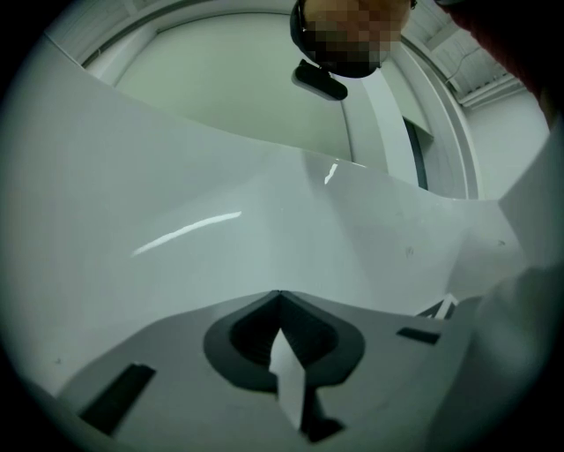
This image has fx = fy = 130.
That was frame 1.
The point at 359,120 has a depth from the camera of 443 mm.
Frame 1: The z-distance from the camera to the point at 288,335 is 88 mm.
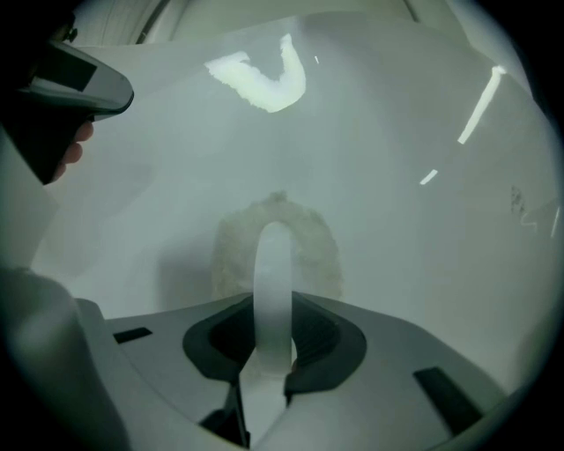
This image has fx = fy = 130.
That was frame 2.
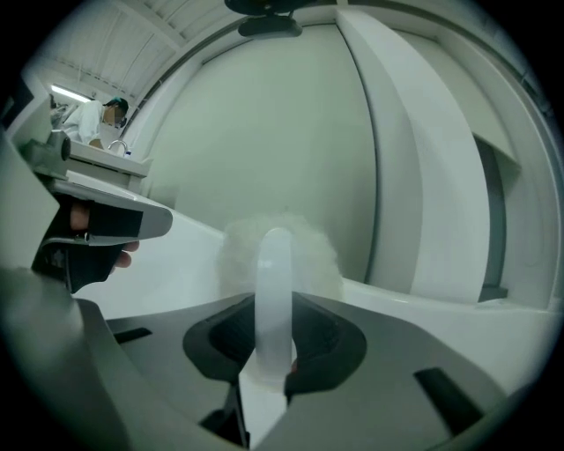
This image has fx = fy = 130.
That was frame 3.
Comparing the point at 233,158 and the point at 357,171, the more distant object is the point at 233,158.
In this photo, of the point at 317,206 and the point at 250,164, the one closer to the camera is the point at 317,206.
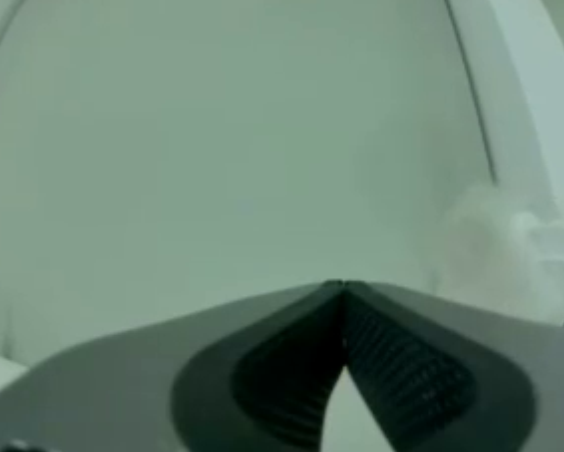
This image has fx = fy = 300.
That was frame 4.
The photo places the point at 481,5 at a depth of 537 mm.
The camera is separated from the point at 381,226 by 613 mm.
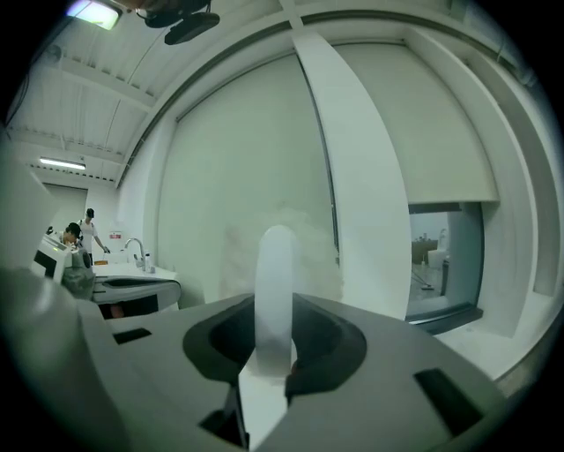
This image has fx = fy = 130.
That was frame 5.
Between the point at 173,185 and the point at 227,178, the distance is 723 mm.
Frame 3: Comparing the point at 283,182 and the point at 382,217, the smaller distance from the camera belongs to the point at 382,217.
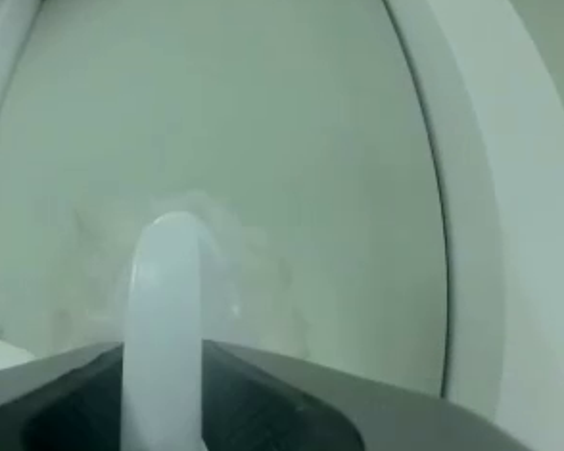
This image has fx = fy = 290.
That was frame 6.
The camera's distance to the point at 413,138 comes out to 651 mm.
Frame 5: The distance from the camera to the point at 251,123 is 729 mm.
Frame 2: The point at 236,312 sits 68 mm from the camera.
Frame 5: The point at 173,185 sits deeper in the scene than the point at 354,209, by 631 mm.
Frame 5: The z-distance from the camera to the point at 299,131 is 613 mm.
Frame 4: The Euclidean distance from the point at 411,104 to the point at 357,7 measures 355 mm.
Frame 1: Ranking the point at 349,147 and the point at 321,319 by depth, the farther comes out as the point at 349,147.
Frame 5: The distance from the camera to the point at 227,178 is 737 mm.
